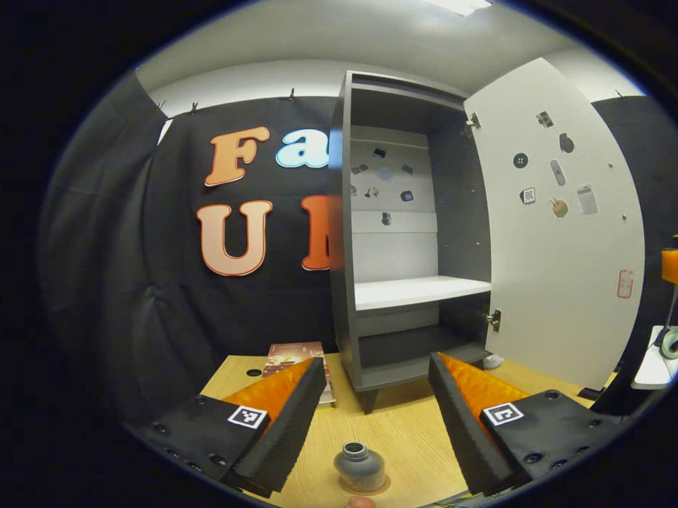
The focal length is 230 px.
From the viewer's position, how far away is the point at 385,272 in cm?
71.4

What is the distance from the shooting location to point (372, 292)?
500 mm

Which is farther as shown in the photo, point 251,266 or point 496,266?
point 251,266

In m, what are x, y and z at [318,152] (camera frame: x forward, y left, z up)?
(0.879, 0.100, 0.494)

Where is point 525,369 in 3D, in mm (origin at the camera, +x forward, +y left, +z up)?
(438, -572, -423)

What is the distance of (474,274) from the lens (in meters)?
0.531

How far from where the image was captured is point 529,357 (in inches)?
12.00

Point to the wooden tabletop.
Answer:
[410,430]

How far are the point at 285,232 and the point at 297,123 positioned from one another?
1.937ft

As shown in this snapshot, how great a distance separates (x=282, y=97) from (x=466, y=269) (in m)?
1.199

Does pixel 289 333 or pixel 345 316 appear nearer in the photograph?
pixel 345 316

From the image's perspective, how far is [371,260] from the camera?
70.9 centimetres

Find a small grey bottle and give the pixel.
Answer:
(359, 466)

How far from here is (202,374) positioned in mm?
795

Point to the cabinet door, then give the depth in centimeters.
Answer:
(558, 240), 26.2 centimeters

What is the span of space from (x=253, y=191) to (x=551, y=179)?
37.17 inches

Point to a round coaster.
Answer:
(383, 487)

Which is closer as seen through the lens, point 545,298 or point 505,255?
point 545,298

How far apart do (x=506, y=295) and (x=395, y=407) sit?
0.424m

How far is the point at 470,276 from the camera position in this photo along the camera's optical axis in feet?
1.811

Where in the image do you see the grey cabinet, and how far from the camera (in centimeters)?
(346, 232), 39.6 centimeters

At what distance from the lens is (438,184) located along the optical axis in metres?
0.682
